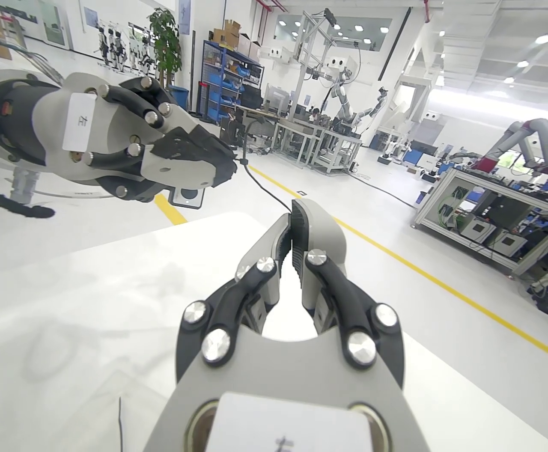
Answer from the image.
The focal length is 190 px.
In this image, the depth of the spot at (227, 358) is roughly 0.05 m.
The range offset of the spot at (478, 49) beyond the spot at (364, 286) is 2.49 m.
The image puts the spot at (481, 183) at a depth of 2.30 m.
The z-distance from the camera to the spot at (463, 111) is 5.16 m.
